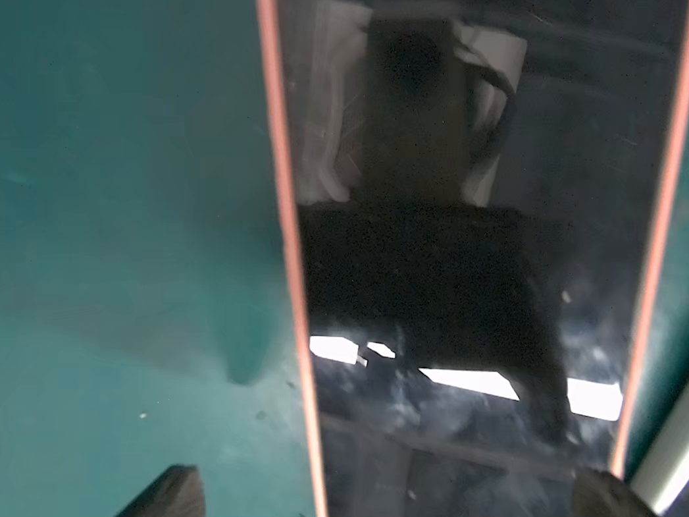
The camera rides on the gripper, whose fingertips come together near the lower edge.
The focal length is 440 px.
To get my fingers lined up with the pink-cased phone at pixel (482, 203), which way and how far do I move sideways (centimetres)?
right: 2.0 cm
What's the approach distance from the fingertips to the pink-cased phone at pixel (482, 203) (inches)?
1.0 in
